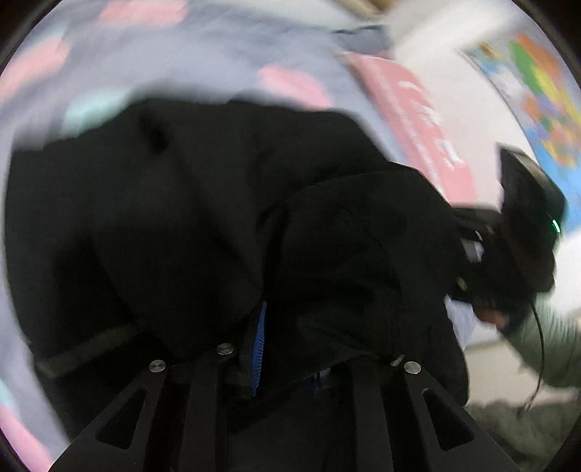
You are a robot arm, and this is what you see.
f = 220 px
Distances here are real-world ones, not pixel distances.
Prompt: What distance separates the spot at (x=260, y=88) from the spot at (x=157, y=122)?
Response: 0.222 m.

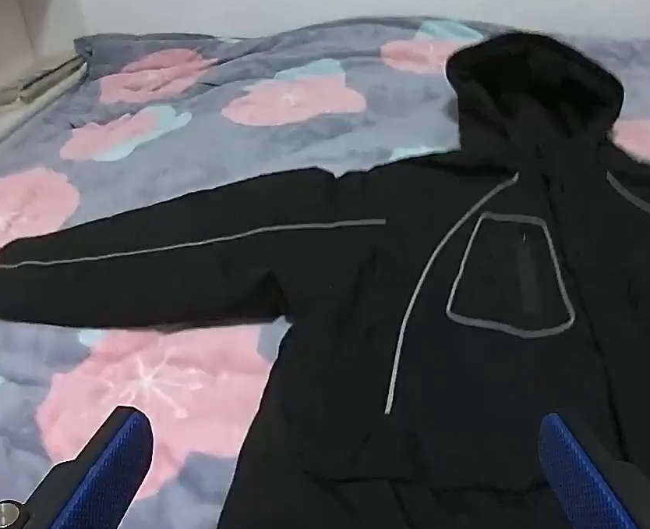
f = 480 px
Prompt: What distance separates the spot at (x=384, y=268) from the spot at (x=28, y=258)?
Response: 0.410 m.

